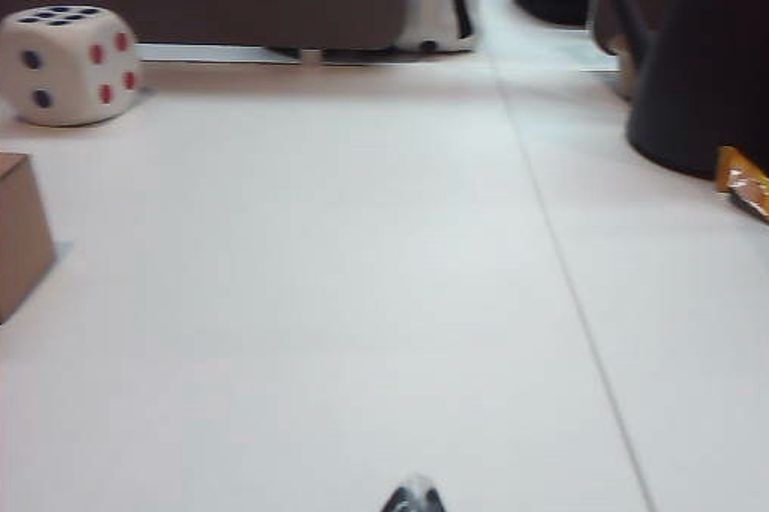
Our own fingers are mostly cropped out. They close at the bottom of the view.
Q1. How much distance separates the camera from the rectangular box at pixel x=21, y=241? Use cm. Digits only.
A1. 36

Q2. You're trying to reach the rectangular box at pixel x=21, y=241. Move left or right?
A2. left

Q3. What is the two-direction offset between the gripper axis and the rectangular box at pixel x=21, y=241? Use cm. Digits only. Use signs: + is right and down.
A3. [-24, 12]

